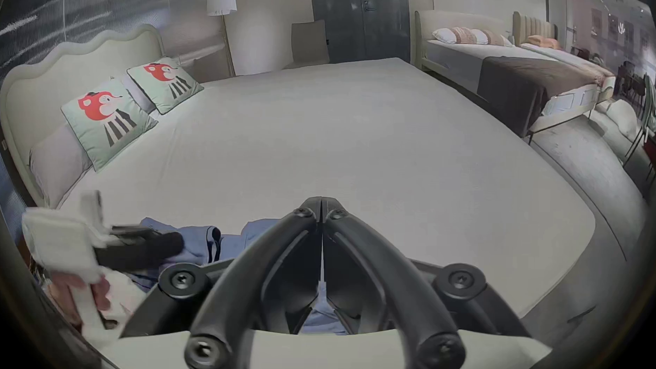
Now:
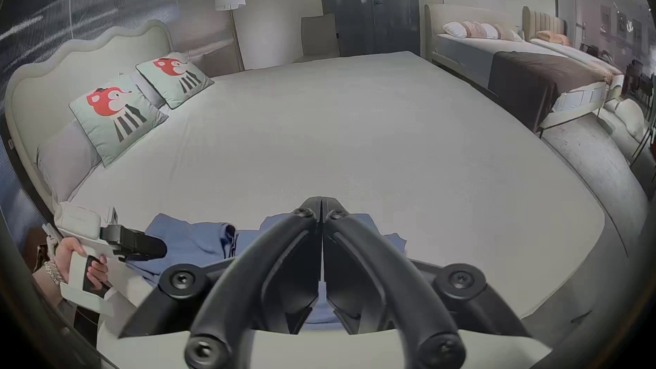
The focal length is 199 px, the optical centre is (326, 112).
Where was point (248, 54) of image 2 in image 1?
[239, 60]
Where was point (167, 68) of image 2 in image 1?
[157, 73]
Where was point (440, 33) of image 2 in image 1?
[430, 39]
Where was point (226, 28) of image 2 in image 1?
[217, 33]
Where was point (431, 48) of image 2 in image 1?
[421, 54]
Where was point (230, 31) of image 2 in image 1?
[221, 37]
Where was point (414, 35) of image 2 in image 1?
[404, 41]
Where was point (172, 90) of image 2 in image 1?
[162, 96]
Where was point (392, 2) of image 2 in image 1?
[382, 9]
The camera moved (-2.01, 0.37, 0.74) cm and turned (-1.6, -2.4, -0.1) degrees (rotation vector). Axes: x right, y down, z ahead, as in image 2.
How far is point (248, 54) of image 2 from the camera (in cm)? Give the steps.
Match in image 1: (239, 60)
Lens distortion: too large to triangulate
Depth by eye ≈ 287.6 cm
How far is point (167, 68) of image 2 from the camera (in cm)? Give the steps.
Match in image 1: (157, 73)
Lens distortion: too large to triangulate
Depth by eye ≈ 96.9 cm
